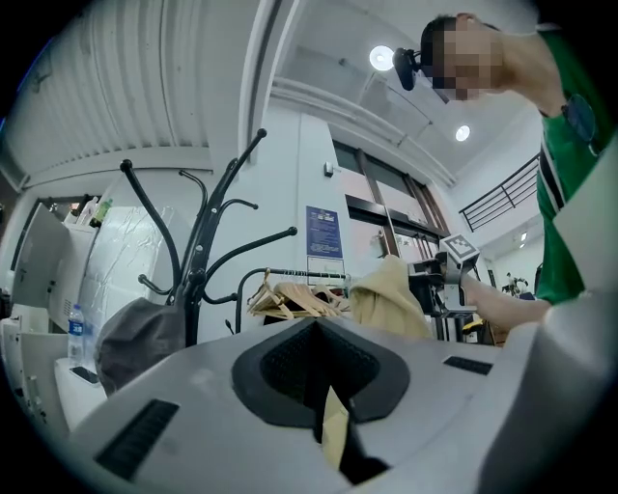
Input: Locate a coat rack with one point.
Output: (197, 276)
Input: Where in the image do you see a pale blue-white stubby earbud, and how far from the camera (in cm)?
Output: I'd need a view that shows the pale blue-white stubby earbud, and this one doesn't.
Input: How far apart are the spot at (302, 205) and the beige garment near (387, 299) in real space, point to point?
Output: About 112.4 centimeters.
